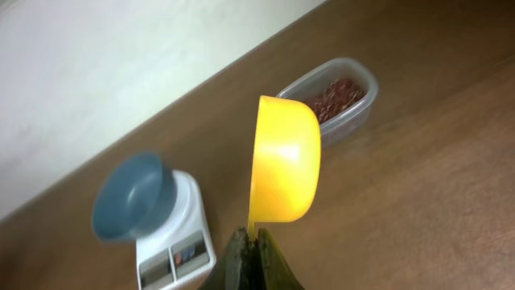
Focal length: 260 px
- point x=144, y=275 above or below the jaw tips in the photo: below
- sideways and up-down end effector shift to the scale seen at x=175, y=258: 13.7 cm to the left, 29.0 cm down
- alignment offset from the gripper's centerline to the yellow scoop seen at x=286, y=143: 1.3 cm to the right, 2.8 cm up
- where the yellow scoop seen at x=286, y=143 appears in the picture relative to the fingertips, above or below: above
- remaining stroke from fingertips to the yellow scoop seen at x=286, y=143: 2.3 cm
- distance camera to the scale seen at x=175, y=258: 44.4 cm
